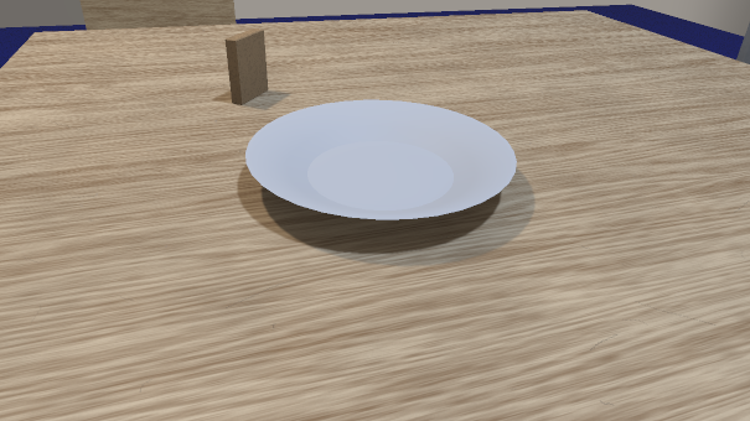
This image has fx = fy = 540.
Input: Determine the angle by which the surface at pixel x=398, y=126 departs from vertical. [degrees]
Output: 62 degrees
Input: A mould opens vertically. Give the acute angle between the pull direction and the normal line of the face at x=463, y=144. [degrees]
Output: 29 degrees
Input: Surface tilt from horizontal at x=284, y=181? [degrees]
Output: 29 degrees
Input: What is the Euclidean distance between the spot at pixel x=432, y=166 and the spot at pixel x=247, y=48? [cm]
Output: 18.9 centimeters
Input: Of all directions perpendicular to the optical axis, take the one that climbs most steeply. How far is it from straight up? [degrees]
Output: 32 degrees
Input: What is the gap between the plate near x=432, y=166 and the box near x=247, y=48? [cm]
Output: 8.1 centimeters
